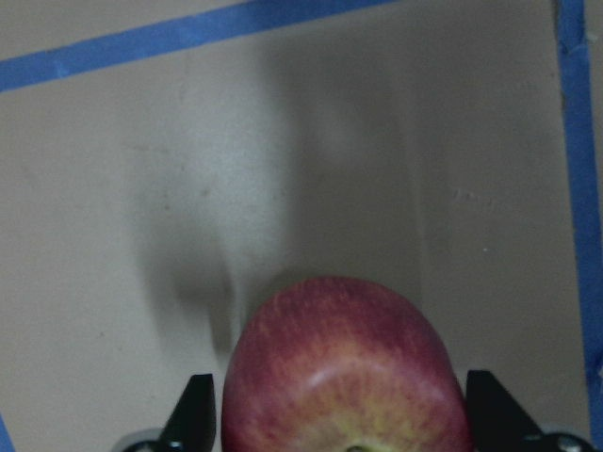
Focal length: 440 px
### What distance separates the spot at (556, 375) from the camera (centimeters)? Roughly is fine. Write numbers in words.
Seventeen centimetres.

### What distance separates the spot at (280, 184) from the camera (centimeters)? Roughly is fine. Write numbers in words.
Sixteen centimetres.

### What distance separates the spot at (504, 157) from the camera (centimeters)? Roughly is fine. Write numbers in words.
Fifteen centimetres.

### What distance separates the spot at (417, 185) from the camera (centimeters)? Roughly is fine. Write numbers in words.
Sixteen centimetres.

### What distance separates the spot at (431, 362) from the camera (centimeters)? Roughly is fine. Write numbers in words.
Thirteen centimetres.

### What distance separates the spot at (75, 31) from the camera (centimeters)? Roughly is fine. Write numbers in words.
Fourteen centimetres.

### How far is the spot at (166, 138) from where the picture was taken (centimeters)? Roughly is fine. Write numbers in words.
Fifteen centimetres.

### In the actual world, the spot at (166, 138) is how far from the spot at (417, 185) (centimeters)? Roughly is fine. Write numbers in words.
Nine centimetres.

